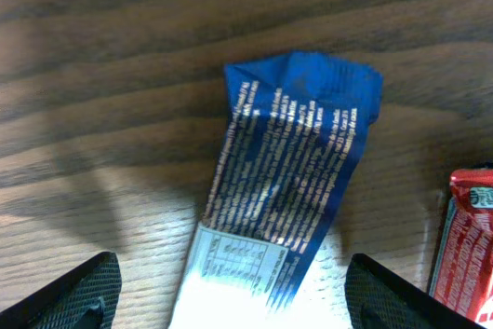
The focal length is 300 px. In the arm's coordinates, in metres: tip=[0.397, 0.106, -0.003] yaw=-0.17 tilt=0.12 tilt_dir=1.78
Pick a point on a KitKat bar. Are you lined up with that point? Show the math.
KitKat bar: at (479, 276)
Where the gripper would land: (227, 268)
Error right in the image ≈ 0.071 m
Error up in the image ≈ 0.007 m (measured in the arm's xy plane; from this camera angle, the point appears below the landing spot)
Image right, in the arm's axes = (cos(yaw), sin(yaw)) = (cos(-0.17), sin(-0.17)) = (0.986, -0.169)
Image up, in the arm's axes = (-sin(yaw), cos(yaw)) = (0.169, 0.986)
Move = error right × image right + error up × image up = 0.071 × (0.986, -0.169) + 0.007 × (0.169, 0.986) = (0.071, -0.005) m
New position = tip + move = (0.397, 0.106) + (0.071, -0.005) = (0.468, 0.101) m
Distance to move = √(0.071² + (-0.005)²) = 0.071 m
Lined up (within 0.02 m)? 0.071 ≥ 0.02, so no
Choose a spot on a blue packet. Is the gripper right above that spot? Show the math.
Blue packet: at (305, 95)
Where the gripper would land: (227, 268)
Error right in the image ≈ 0.019 m
Error up in the image ≈ 0.055 m
Image right, in the arm's axes = (cos(yaw), sin(yaw)) = (cos(-0.17), sin(-0.17)) = (0.986, -0.169)
Image up, in the arm's axes = (-sin(yaw), cos(yaw)) = (0.169, 0.986)
Move = error right × image right + error up × image up = 0.019 × (0.986, -0.169) + 0.055 × (0.169, 0.986) = (0.028, 0.051) m
New position = tip + move = (0.397, 0.106) + (0.028, 0.051) = (0.425, 0.157) m
Distance to move = √(0.028² + 0.051²) = 0.058 m
Lined up (within 0.02 m)? 0.058 ≥ 0.02, so no
